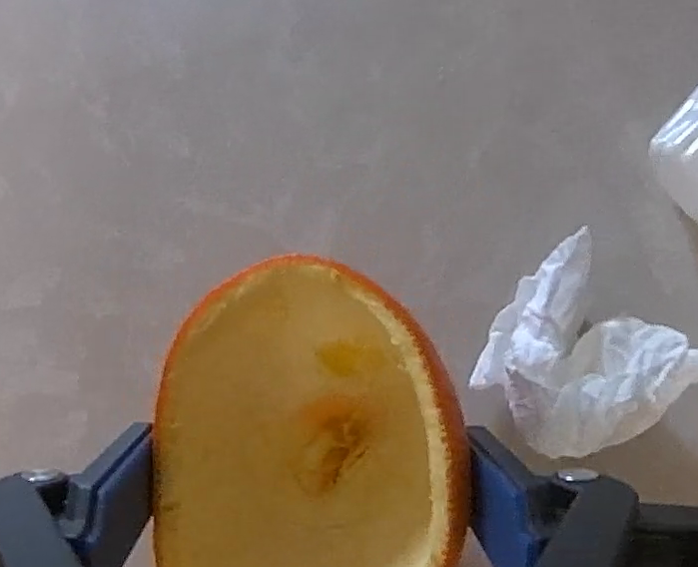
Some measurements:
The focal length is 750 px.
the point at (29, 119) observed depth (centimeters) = 26.0
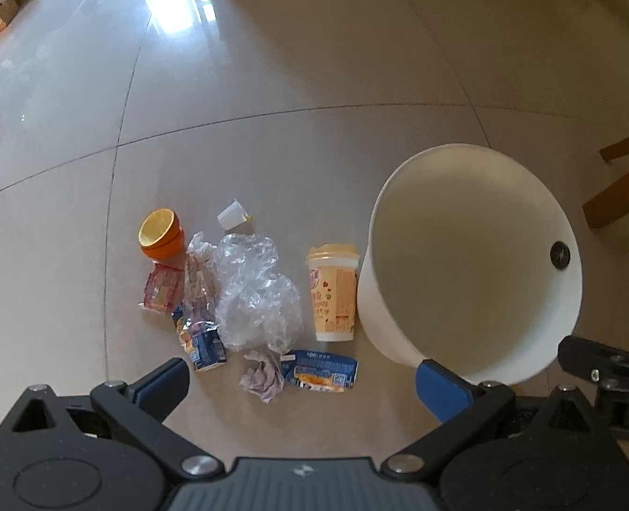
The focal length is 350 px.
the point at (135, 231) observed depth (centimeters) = 56.1
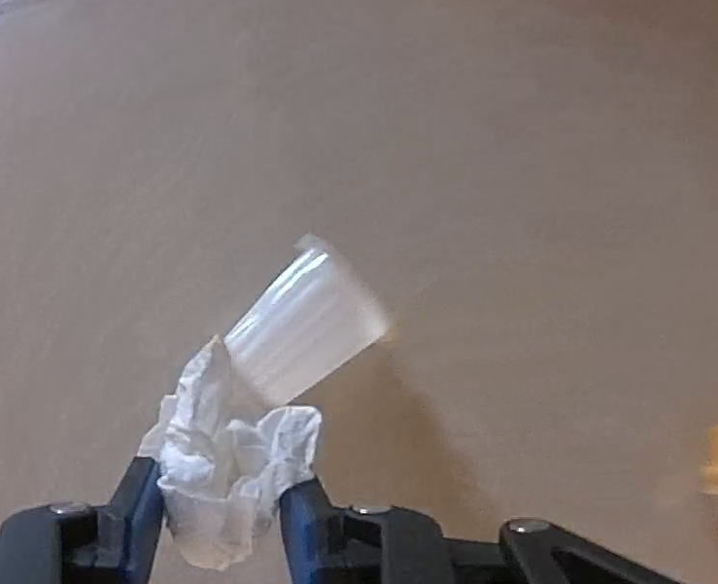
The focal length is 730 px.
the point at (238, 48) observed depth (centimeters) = 30.6
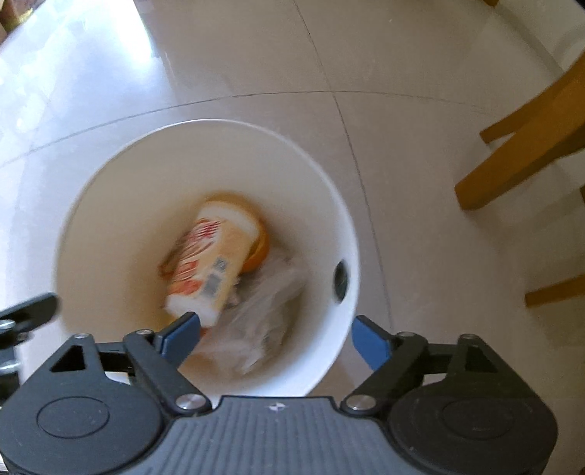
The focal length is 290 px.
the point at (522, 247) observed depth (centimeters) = 47.3
